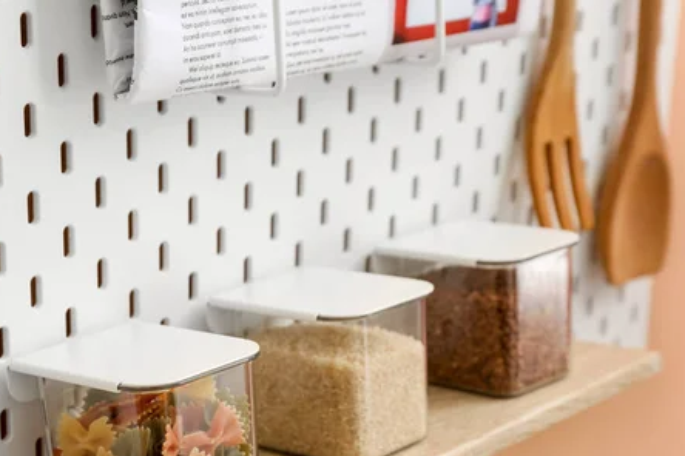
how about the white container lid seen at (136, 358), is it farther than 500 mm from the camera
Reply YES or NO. YES
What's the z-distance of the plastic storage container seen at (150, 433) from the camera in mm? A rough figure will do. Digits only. 860
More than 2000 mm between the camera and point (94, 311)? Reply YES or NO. NO
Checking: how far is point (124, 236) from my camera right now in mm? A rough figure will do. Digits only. 939
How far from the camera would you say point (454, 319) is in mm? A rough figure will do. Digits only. 1076
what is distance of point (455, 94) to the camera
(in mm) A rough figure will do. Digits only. 1124
